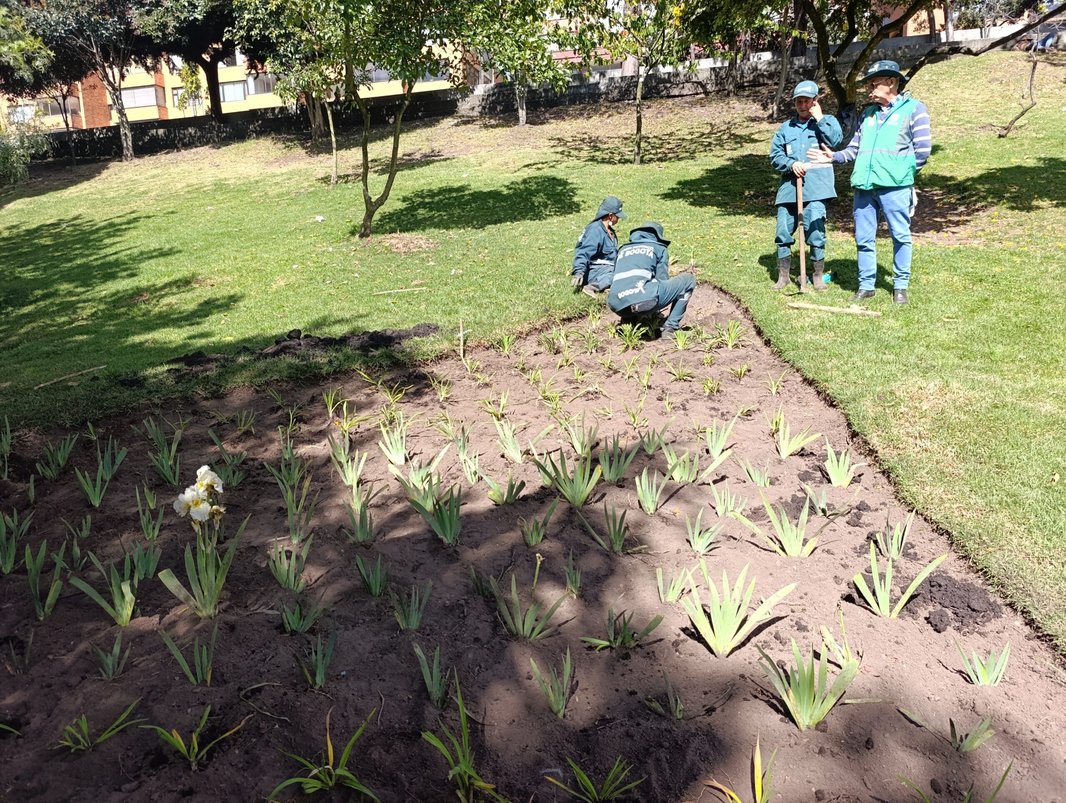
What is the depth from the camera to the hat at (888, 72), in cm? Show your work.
Opposite edges: (863, 77), (909, 79)
True size parallel to the image plane ≈ 33.3 cm
Apparent size = √((909 - 863)² + (79 - 77)²) = 46 px
Focal length ≈ 710 px
Distance = focal length × true size / apparent size = 710 × 33.3 / 46 = 514.0 cm
